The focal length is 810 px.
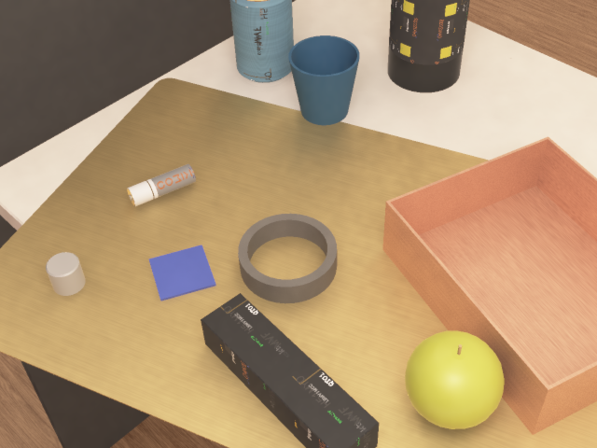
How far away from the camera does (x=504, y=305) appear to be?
73.9 cm

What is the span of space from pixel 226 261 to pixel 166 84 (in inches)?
12.03

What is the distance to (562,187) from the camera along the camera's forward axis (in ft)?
2.647

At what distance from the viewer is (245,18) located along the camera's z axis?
3.033 ft

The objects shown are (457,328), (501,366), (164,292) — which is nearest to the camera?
(501,366)

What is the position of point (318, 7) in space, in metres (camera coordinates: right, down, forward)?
(0.027, -0.294, 1.106)

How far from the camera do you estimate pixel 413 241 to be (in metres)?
0.723

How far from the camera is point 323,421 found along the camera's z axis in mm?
623

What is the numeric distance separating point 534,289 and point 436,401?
0.190 m

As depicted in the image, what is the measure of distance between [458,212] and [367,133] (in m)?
0.161

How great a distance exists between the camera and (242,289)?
0.765 metres

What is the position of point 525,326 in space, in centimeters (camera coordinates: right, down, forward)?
(20.1, 9.1, 72.2)

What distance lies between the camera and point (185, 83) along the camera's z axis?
39.13 inches

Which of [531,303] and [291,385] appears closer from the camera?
[291,385]

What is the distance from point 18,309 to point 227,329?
214 millimetres

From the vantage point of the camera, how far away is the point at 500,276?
76.2cm

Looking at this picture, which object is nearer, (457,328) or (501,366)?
(501,366)
